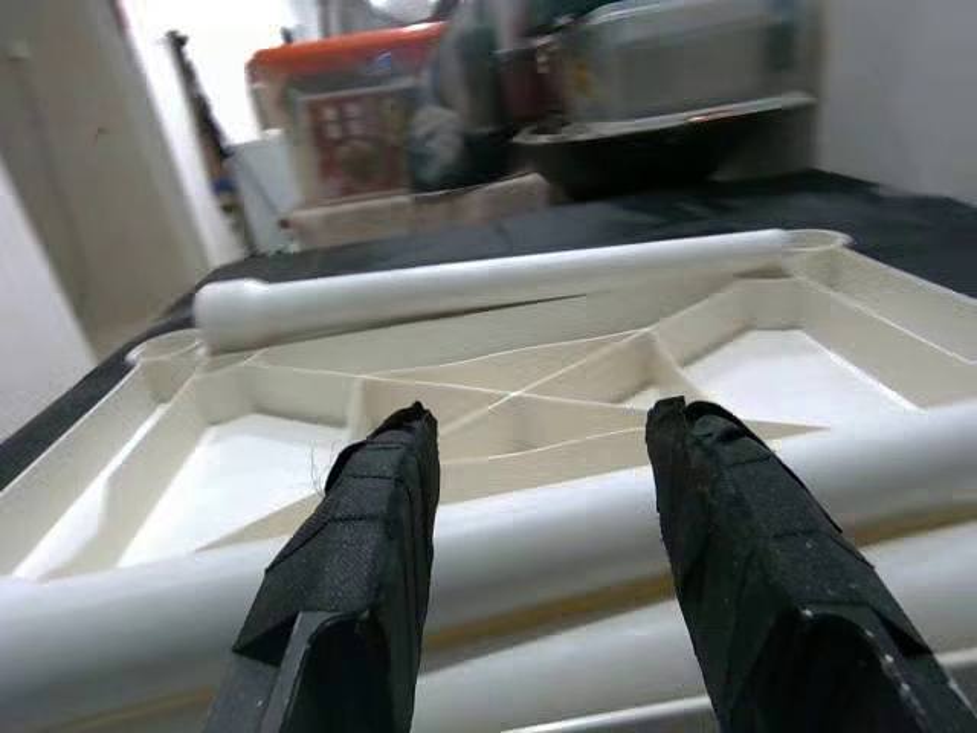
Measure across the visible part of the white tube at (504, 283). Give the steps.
Actual size ≈ 38.1 cm
Edges: (196, 320), (784, 250)
Size in the image = √((784 - 196)² + (320 - 250)²) = 592 px
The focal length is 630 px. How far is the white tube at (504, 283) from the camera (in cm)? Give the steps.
Depth = focal length · actual size / size in the image = 630 · 38.1 / 592 = 40.5 cm
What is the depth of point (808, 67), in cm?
79.7
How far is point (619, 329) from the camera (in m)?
0.399
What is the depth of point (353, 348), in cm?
40.6
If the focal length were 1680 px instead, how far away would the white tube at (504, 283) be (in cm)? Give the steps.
Depth = focal length · actual size / size in the image = 1680 · 38.1 / 592 = 108.1 cm
